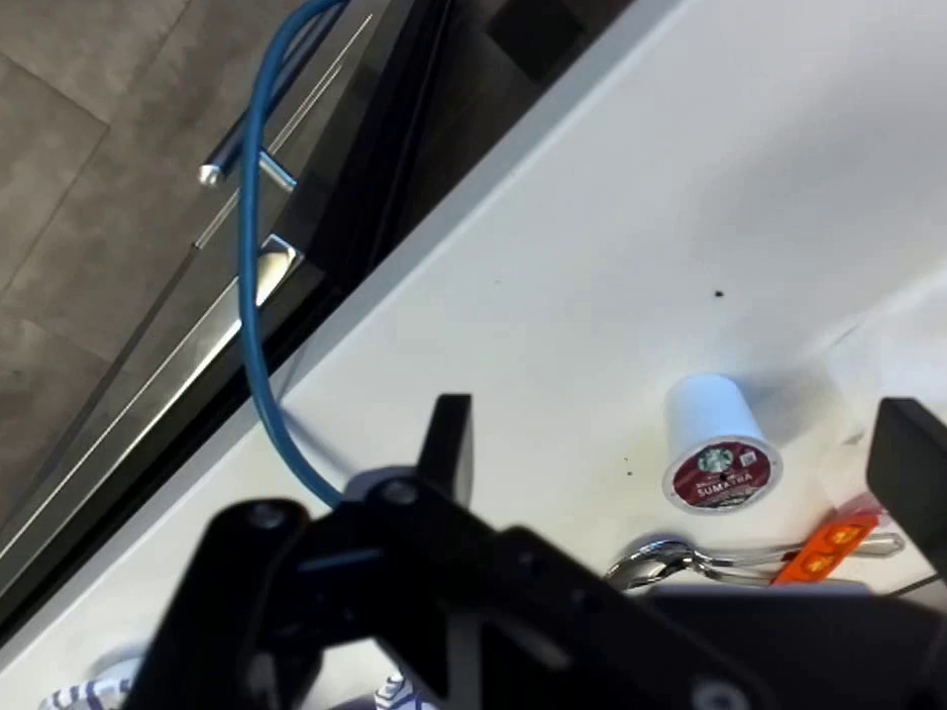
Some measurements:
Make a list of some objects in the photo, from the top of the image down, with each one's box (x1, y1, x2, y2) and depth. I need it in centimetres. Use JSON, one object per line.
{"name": "orange plastic object", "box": [771, 514, 879, 585], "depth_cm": 38.9}
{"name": "metal spoon", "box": [604, 532, 906, 591], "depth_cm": 40.6}

